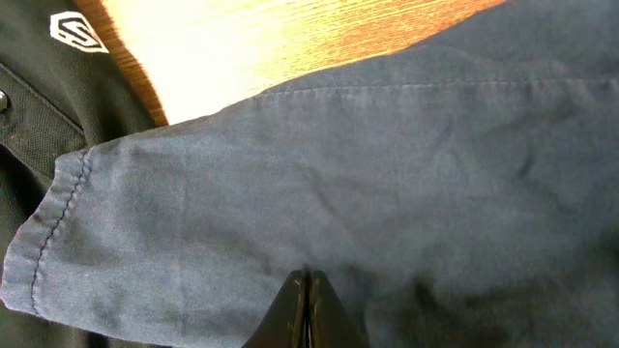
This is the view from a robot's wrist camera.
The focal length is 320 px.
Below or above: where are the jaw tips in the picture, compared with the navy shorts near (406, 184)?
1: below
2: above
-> 1
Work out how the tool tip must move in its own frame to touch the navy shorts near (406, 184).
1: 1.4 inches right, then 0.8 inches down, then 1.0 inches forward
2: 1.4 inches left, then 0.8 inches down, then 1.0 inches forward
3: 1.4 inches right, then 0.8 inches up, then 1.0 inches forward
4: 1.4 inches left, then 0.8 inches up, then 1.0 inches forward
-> 3
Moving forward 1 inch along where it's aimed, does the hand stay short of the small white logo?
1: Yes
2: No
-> 1
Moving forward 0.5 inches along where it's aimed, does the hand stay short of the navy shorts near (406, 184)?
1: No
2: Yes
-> 2
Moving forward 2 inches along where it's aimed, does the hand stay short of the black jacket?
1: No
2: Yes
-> 2
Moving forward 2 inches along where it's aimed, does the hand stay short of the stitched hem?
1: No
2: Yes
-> 1
